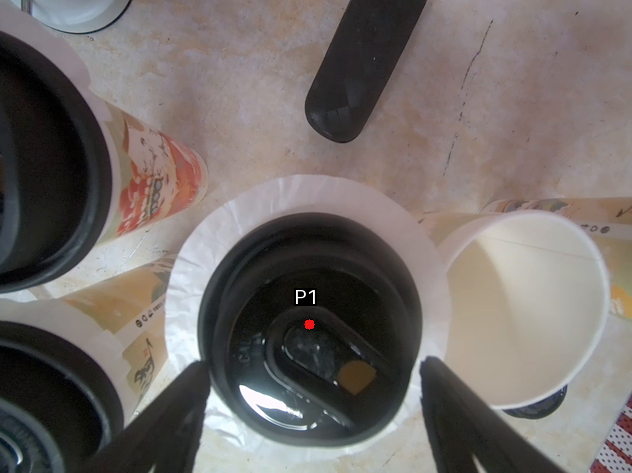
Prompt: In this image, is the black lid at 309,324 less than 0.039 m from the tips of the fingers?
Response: Yes

